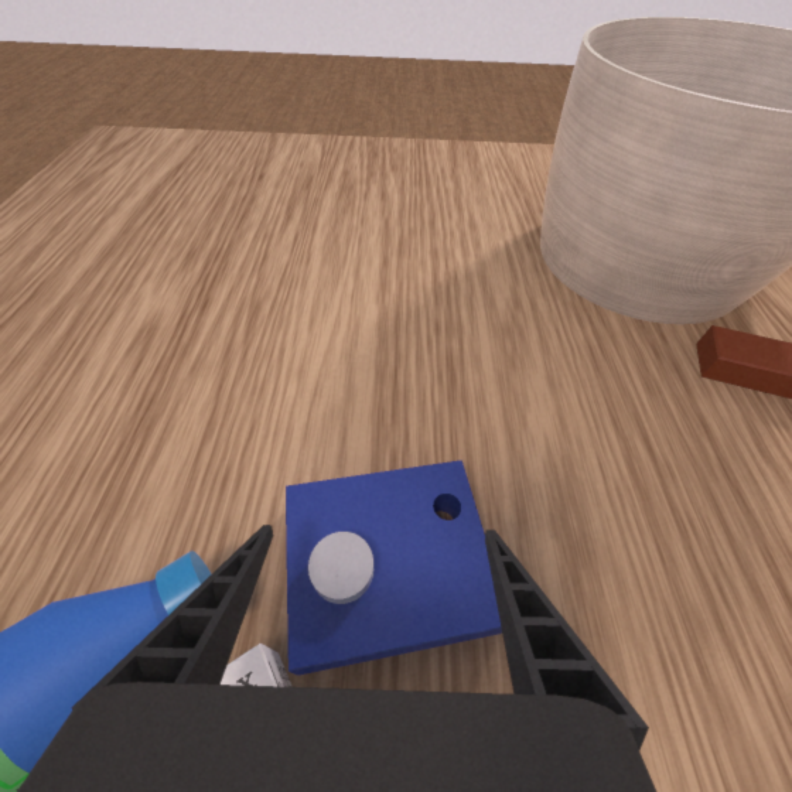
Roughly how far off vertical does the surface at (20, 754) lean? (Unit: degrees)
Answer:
39
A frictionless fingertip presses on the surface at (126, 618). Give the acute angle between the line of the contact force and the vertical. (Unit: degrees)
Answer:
22
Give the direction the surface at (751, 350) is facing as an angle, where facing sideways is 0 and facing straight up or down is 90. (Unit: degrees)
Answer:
90
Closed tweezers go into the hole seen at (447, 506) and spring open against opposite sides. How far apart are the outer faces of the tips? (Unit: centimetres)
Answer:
1.3
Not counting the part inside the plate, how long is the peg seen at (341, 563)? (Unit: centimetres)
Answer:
0.9
